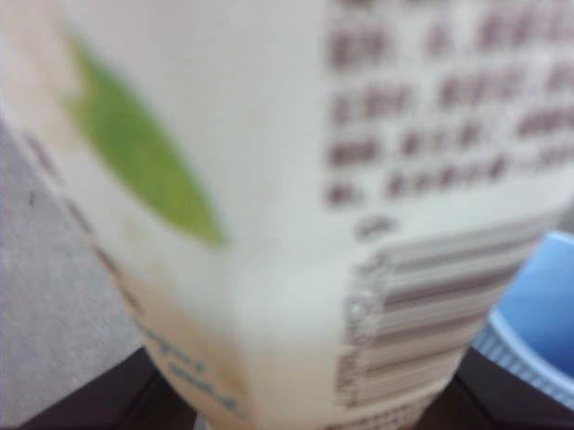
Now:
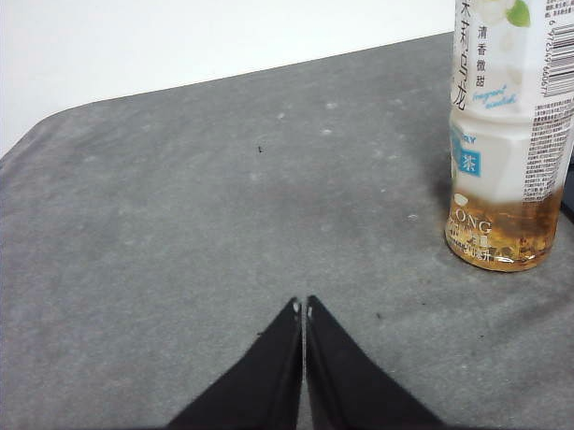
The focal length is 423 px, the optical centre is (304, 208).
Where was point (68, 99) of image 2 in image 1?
out of view
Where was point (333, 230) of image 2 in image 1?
hidden
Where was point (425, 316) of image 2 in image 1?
out of view
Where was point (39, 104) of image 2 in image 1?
out of view
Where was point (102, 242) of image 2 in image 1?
out of view
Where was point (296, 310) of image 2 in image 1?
on the gripper
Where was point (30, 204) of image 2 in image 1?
out of view
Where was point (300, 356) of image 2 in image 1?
on the gripper
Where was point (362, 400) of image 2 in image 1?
on the gripper
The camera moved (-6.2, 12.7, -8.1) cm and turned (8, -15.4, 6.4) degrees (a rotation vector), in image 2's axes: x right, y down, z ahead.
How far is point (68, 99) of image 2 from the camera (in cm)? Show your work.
In image 1: out of view, so can't triangulate
Estimated depth: about 67.2 cm
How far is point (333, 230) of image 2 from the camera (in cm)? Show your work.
In image 1: hidden, so can't triangulate
Estimated depth: about 32.2 cm
